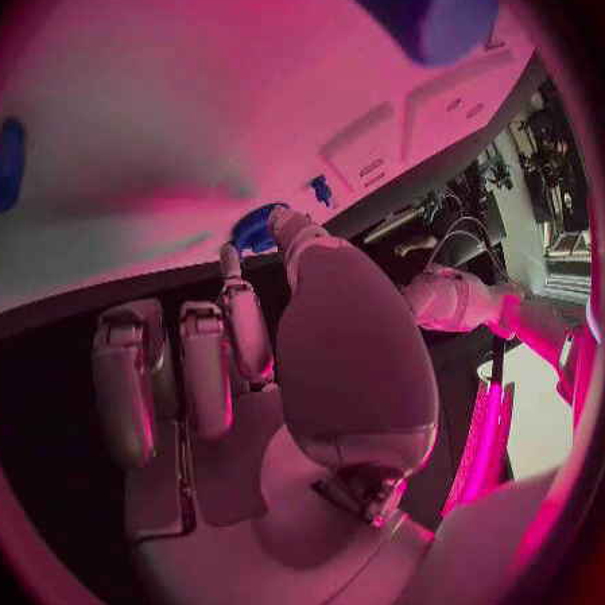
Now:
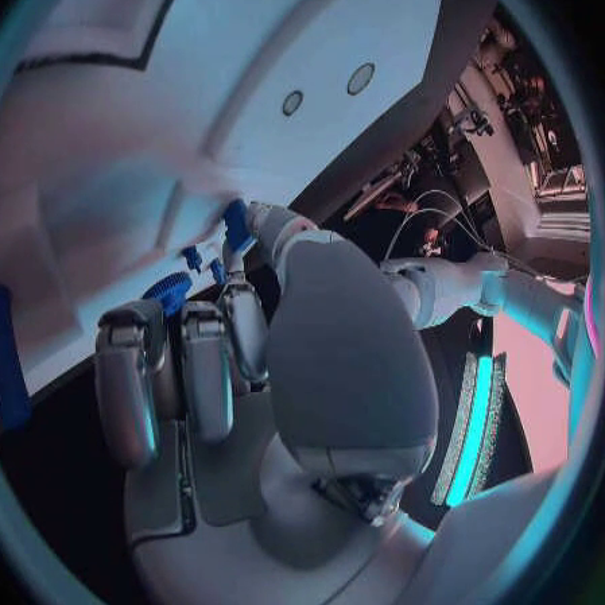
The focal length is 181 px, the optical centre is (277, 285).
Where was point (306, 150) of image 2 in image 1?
[422, 143]
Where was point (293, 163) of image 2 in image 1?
[411, 149]
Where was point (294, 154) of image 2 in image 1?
[418, 141]
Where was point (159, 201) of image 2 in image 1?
[368, 108]
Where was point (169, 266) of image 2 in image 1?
[295, 188]
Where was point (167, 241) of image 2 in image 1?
[341, 150]
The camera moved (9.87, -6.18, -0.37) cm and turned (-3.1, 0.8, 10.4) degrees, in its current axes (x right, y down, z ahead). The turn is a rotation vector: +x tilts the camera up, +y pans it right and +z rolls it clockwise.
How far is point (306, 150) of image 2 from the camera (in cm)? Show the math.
Match in image 1: (422, 143)
Lens distortion: too large to triangulate
Depth ≈ 12.5 cm
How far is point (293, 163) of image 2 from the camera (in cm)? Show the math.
Match in image 1: (411, 149)
Lens distortion: too large to triangulate
Depth ≈ 13.2 cm
